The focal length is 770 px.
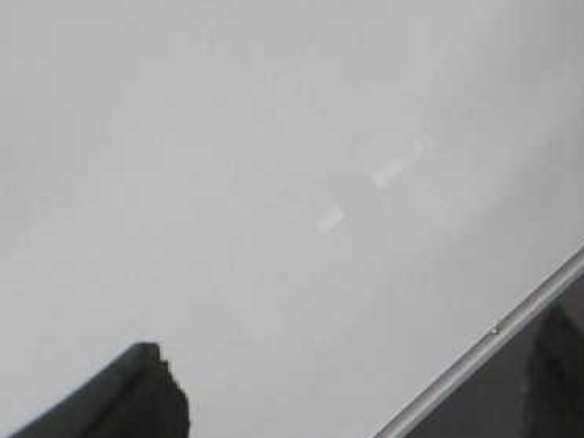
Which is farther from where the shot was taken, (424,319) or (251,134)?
(424,319)

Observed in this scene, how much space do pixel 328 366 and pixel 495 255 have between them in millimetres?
123

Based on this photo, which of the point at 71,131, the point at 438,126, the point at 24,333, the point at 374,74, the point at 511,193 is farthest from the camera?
the point at 511,193

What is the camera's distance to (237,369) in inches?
16.15

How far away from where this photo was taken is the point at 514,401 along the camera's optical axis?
1.120 metres

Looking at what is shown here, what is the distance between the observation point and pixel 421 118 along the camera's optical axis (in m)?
0.402

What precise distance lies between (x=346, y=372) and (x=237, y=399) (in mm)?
67

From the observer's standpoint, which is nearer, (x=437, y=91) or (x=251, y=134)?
(x=251, y=134)

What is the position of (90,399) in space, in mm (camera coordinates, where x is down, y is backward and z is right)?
(23, -101, -25)

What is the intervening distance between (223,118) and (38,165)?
0.081m

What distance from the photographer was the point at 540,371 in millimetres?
113

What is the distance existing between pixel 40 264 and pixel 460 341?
261mm

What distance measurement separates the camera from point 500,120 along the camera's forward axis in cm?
42.5

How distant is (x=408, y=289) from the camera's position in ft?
1.453

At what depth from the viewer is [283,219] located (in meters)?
0.389

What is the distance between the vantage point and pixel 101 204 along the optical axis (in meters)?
0.345

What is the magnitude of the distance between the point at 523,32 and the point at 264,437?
265 mm

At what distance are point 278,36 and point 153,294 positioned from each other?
0.440 ft

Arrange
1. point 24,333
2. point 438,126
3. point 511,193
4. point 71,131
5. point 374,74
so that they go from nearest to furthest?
point 71,131, point 24,333, point 374,74, point 438,126, point 511,193

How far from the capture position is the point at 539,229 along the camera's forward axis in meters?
0.473

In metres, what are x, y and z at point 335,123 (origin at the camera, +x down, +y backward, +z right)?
(-0.048, -0.381, 0.021)

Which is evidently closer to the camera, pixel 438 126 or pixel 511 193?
pixel 438 126

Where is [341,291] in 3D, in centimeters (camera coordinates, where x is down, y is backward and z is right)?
(4.0, -42.2, 2.7)
